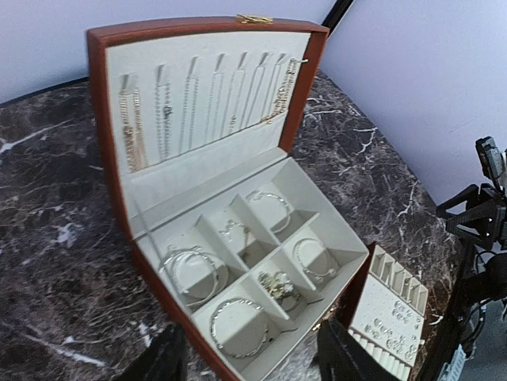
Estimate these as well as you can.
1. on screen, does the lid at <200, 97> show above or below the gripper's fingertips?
Above.
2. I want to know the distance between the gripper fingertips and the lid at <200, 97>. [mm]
Approximately 177 millimetres.
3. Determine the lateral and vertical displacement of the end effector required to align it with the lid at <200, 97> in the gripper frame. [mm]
41 millimetres to the left, 72 millimetres up.
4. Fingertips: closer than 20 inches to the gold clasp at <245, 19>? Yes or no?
yes
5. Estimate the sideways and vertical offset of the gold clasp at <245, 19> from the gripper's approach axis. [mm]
4 millimetres to the left, 129 millimetres up.
